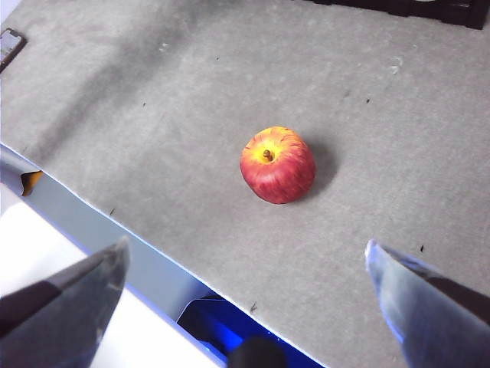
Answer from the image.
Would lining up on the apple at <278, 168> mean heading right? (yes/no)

Yes

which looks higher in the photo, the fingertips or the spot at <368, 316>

The fingertips are higher in the photo.

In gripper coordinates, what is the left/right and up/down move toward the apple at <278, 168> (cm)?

Move 2.5 cm to the right and 2.8 cm down.

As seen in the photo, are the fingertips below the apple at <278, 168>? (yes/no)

Yes.

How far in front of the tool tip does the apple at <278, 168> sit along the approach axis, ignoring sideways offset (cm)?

17.9 cm or so.

